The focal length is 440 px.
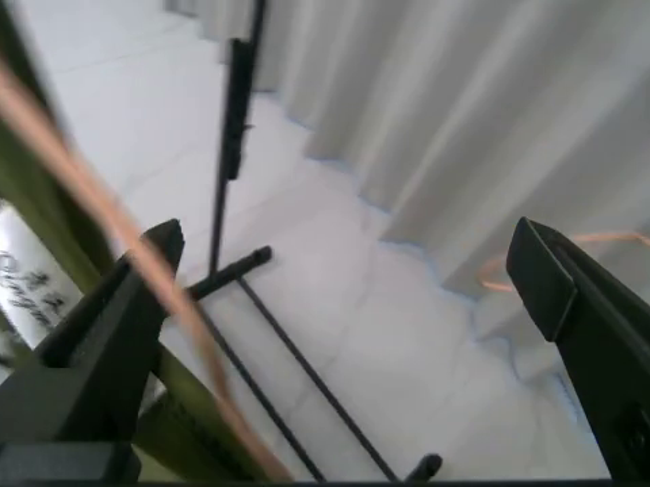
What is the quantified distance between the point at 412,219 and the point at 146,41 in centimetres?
122.1

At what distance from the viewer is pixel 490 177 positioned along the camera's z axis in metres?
1.126

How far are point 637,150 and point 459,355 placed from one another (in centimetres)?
68.6

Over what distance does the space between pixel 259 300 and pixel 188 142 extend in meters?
0.610

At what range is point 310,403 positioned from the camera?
3.550ft

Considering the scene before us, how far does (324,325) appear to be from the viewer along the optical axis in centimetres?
120.2

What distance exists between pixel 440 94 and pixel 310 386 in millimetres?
810

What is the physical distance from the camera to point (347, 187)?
4.901 feet

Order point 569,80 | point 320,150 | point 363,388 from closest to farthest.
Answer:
point 569,80, point 363,388, point 320,150

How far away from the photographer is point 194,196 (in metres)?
1.321

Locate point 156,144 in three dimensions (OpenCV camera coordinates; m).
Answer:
(-0.547, -0.323, 1.395)

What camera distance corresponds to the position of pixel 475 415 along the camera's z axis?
1173 millimetres

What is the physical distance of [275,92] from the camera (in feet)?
5.332

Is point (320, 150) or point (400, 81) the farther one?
point (320, 150)

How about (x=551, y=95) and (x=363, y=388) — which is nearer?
(x=551, y=95)

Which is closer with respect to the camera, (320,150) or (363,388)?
(363,388)

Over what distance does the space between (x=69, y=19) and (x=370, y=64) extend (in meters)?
1.210

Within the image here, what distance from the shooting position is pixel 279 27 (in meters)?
1.412

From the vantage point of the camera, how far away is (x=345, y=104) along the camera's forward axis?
133.4cm

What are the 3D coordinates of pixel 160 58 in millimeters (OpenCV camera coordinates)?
(-617, -693, 1608)

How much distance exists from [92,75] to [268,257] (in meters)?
0.935

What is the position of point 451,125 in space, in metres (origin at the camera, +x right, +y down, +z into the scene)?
(0.312, -0.295, 1.087)

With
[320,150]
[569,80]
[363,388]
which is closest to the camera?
[569,80]
